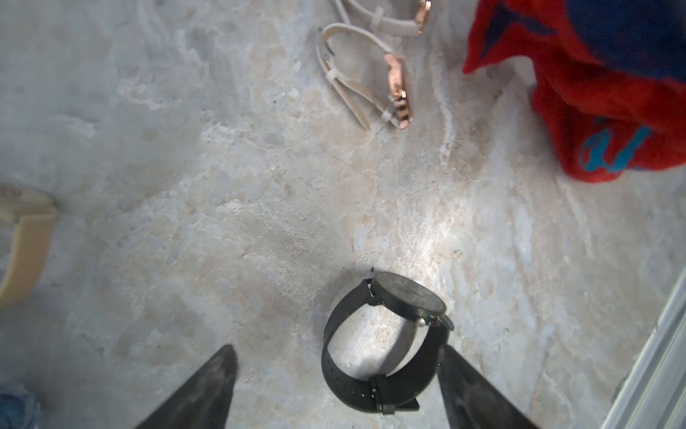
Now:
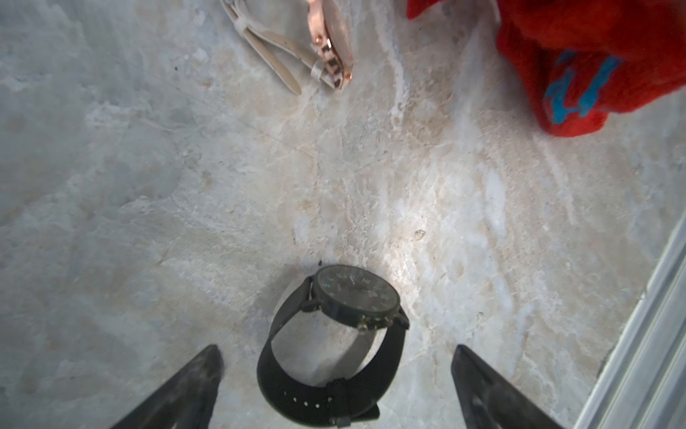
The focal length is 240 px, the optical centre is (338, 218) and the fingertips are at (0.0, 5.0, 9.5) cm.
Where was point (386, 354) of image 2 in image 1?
[425, 355]
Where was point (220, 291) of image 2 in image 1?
[287, 284]
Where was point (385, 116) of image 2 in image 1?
[435, 152]
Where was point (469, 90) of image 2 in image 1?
[505, 137]
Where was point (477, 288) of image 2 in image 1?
[504, 306]
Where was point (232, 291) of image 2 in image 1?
[298, 286]
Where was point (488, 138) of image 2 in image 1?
[519, 178]
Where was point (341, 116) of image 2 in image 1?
[399, 149]
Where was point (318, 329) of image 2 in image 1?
[366, 327]
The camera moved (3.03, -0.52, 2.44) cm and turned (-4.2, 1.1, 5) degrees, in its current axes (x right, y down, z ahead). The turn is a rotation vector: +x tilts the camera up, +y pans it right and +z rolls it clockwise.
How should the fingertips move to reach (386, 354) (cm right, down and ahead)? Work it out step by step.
Same point in image 1: (425, 355)
Lens distortion: small
Without the rotation = (425, 355) rotated by (4.2, -1.1, -5) degrees = (427, 324)
Shift in x = 427 - 386 = 41 px
Pixels from centre = 427 - 338 = 89 px
Depth = (focal length × move right - pixels from centre × move ahead) / shift = (240 × 3.03 - 89 × 2.44) / 41 = (727.2 - 217.16) / 41 = 510.04 / 41 = 12.4 cm
Right of the camera ≈ 2.5 cm
Down from the camera ≈ 6.6 cm
Offset = (right, down, depth) - fingertips = (2.5, 6.6, 12.4) - (0.0, 5.0, 9.5) = (2.5, 1.6, 2.9) cm
If I closed now, would that point be between the fingertips? no
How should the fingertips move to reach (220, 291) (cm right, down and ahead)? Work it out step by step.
Same point in image 1: (287, 284)
Lens distortion: small
Without the rotation = (287, 284) rotated by (4.2, -1.1, -5) degrees = (288, 270)
Shift in x = 288 - 220 = 68 px
Pixels from centre = 288 - 338 = -50 px
Depth = (focal length × move right - pixels from centre × move ahead) / shift = (240 × 3.03 - (-50) × 2.44) / 68 = (727.2 - (-122)) / 68 = 849.2 / 68 = 12.5 cm
Right of the camera ≈ -6.1 cm
Down from the camera ≈ 3.5 cm
Offset = (right, down, depth) - fingertips = (-6.1, 3.5, 12.5) - (0.0, 5.0, 9.5) = (-6.1, -1.5, 3.0) cm
If I closed now, would that point be between the fingertips? no
